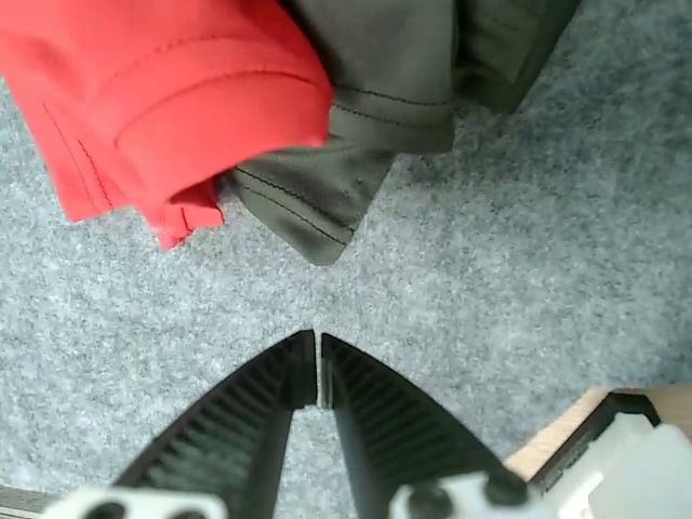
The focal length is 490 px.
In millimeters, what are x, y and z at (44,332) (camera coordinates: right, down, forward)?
(-138, 33, 227)

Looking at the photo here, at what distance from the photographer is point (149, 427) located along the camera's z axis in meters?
0.23

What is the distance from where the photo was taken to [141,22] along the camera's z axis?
9.9cm

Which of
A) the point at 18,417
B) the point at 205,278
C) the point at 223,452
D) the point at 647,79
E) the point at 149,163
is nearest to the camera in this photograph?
the point at 223,452

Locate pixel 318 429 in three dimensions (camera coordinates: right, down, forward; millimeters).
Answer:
(-11, 74, 214)

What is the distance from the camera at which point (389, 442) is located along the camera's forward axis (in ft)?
0.30

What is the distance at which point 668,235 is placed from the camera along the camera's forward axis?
0.17 meters

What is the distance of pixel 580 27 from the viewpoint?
0.15 metres

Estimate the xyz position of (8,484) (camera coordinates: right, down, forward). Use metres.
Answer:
(-0.176, 0.118, 0.254)

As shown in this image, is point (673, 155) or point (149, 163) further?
point (673, 155)

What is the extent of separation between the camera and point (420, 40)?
0.387ft

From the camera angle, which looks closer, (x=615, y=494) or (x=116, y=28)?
(x=116, y=28)

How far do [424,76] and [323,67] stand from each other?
2.9 centimetres

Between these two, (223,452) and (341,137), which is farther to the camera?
(341,137)

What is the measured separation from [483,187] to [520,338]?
0.193 feet

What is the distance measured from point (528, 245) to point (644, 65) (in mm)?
66

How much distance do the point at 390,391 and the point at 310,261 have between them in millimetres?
81

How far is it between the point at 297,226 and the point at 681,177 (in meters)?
0.13

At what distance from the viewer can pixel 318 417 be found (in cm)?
21.2

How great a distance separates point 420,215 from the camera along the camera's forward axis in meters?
0.18

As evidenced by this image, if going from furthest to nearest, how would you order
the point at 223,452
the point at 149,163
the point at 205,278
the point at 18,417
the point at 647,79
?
the point at 18,417, the point at 205,278, the point at 647,79, the point at 149,163, the point at 223,452

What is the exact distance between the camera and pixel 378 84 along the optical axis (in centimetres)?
13.2

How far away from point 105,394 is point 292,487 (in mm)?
98
